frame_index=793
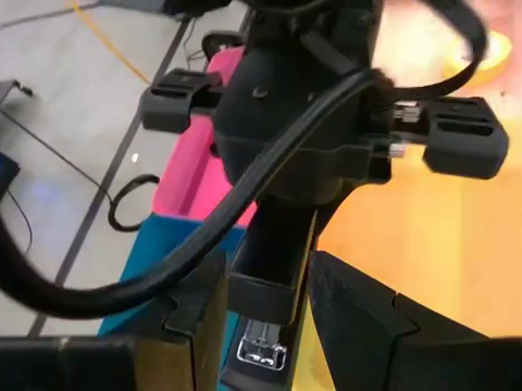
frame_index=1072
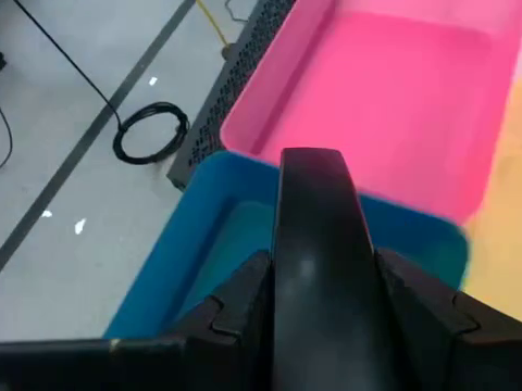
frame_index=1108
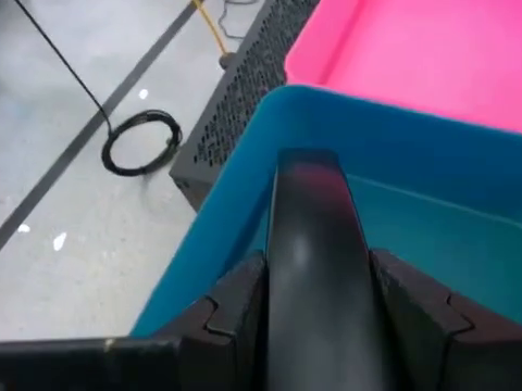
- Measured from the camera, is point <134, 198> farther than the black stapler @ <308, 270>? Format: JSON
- {"value": true}
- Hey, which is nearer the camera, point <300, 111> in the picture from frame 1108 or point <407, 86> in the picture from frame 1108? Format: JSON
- {"value": "point <300, 111> in the picture from frame 1108"}
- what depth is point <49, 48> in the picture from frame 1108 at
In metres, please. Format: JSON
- {"value_m": 1.880}
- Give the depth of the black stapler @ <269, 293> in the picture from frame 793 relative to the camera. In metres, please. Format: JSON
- {"value_m": 0.138}
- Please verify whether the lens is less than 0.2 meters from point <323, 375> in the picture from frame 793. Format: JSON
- {"value": false}
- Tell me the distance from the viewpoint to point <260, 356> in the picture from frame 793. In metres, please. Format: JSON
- {"value_m": 0.150}
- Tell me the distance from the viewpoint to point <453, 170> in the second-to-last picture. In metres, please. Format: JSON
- {"value_m": 0.275}
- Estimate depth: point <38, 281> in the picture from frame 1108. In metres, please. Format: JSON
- {"value_m": 1.198}
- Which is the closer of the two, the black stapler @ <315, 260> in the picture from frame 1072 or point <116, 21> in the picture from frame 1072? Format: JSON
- {"value": "black stapler @ <315, 260> in the picture from frame 1072"}
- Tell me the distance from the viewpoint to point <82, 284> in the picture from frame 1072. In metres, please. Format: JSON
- {"value_m": 1.261}
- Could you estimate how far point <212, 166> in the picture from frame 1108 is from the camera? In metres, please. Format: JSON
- {"value_m": 0.609}
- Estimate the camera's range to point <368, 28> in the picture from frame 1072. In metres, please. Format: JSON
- {"value_m": 0.358}
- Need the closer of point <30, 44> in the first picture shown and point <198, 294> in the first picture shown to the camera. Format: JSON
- {"value": "point <198, 294> in the first picture shown"}
